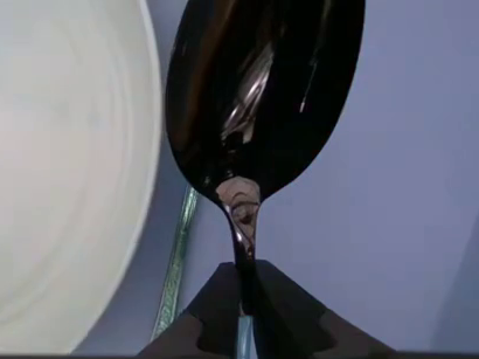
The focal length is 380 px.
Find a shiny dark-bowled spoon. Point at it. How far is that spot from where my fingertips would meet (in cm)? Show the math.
Where the fingertips would meet: at (238, 276), depth ≈ 10.9 cm
Shiny dark-bowled spoon: at (265, 56), depth ≈ 9.2 cm
Ahead = object depth − fingertip depth = 9.2 − 10.9 = -1.7 cm
Right of the fingertips ≈ 0.5 cm
Down from the fingertips ≈ -5.7 cm
Total distance = √(ahead² + right² + down²) = √((-1.7)² + 0.5² + (-5.7)²) = 6.0 cm
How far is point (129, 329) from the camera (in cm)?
16.6
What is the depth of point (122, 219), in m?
0.146
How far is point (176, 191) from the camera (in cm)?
16.1
